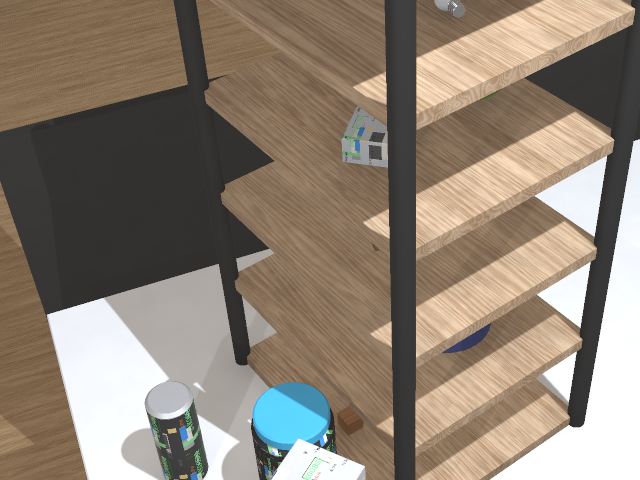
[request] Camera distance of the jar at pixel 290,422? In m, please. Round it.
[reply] 1.1 metres
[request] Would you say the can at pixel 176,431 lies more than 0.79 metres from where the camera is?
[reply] Yes
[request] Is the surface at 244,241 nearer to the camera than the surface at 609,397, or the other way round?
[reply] The surface at 609,397
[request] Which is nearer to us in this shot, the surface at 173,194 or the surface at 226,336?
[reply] The surface at 226,336
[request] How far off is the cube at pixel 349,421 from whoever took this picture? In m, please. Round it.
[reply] 1.2 metres
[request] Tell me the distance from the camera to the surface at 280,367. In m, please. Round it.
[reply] 1.3 metres
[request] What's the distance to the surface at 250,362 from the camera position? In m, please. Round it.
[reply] 1.3 metres
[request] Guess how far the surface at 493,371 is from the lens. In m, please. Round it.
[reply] 1.1 metres
